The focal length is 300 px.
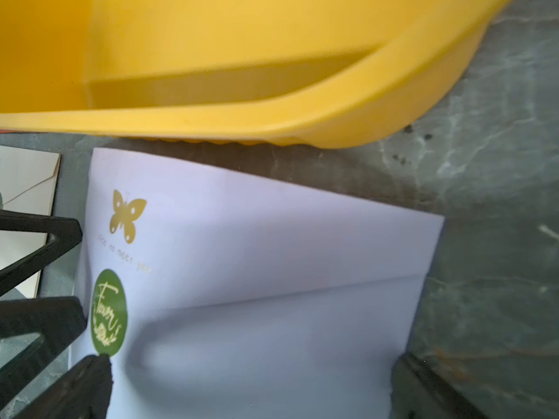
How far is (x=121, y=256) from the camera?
12.0 cm

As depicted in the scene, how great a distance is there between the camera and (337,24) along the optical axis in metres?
0.117

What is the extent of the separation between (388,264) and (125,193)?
0.348 ft

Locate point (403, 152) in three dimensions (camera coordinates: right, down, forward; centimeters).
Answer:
(4.2, -1.9, 10.6)

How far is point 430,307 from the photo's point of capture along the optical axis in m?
0.100

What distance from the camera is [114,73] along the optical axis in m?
0.180

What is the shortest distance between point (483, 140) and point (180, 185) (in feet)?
0.339

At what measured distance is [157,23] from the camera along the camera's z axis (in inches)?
6.49

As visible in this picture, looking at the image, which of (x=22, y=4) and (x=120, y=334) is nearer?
(x=120, y=334)

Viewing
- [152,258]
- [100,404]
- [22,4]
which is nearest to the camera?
[100,404]

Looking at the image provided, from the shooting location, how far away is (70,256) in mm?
197

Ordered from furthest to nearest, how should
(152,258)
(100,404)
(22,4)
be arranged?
(22,4) → (152,258) → (100,404)

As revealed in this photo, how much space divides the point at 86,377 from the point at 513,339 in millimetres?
121

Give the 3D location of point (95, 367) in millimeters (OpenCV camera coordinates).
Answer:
(-55, 44, 83)

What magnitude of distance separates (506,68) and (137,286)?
5.65 inches

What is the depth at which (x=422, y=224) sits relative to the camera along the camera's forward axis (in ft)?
0.332

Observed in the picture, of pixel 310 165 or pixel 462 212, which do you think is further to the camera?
pixel 310 165

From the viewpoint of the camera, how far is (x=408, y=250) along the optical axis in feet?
0.336

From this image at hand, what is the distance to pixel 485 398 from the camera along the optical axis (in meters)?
0.093

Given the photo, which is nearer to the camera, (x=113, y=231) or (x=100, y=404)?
(x=100, y=404)

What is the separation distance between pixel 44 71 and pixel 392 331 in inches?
9.13

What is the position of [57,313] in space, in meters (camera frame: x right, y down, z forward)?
(-0.090, 0.039, 0.112)

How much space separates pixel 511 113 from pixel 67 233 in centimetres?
22.7
